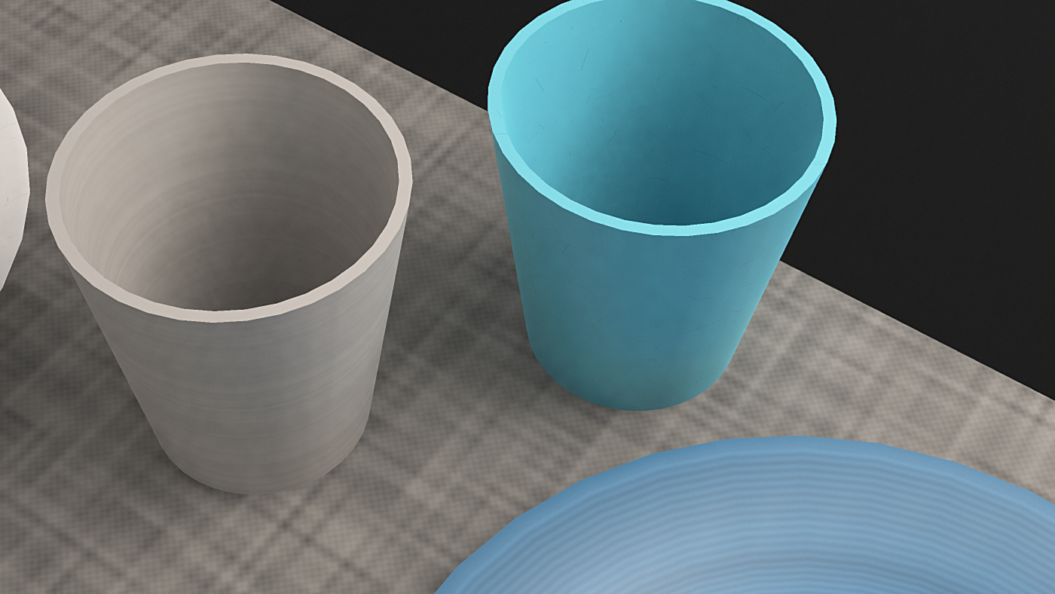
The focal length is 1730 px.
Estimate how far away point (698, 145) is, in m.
0.46
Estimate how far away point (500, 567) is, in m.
0.40
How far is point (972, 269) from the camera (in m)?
0.96
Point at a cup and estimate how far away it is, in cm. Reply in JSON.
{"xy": [658, 157], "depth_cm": 46.3}
